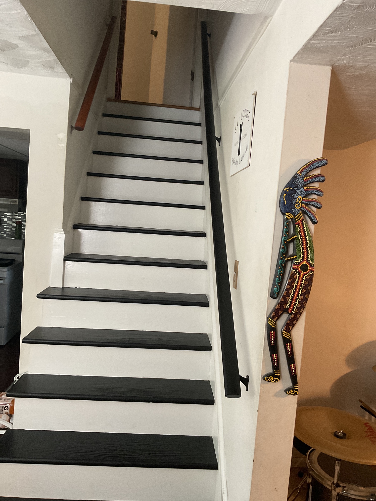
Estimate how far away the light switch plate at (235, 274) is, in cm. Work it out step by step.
Edge pixels: (236, 260), (234, 288)
Real span: about 13.4 cm
Span in pixels = sqrt((236 - 234)^2 + (288 - 260)^2) = 28 px
Focal length: about 360 px
Depth = focal length * real span / span in pixels = 360 * 13.4 / 28 = 172.3 cm
